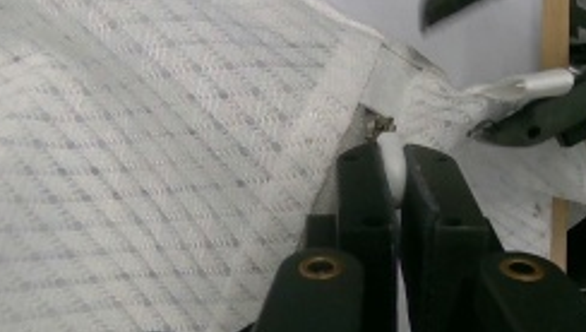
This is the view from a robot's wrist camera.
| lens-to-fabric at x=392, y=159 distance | 10.6 centimetres. |
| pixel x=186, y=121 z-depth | 13.6 centimetres. |
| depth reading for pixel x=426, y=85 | 13.3 centimetres. |
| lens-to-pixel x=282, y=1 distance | 14.0 centimetres. |
